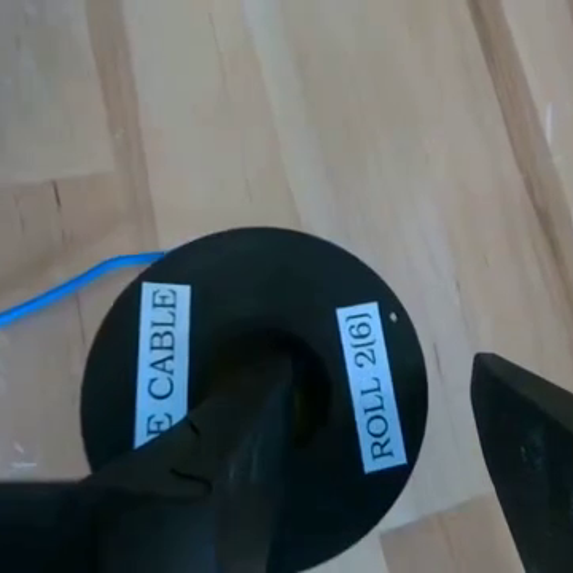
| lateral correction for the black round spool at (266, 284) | left |
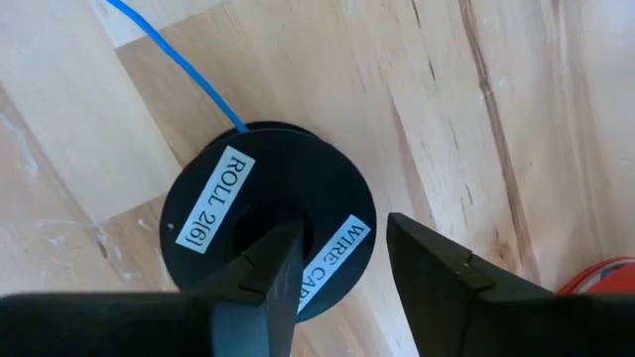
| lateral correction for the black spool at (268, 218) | left |
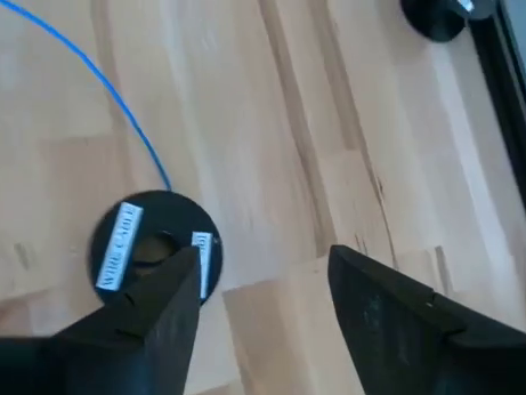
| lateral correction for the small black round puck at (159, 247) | left |
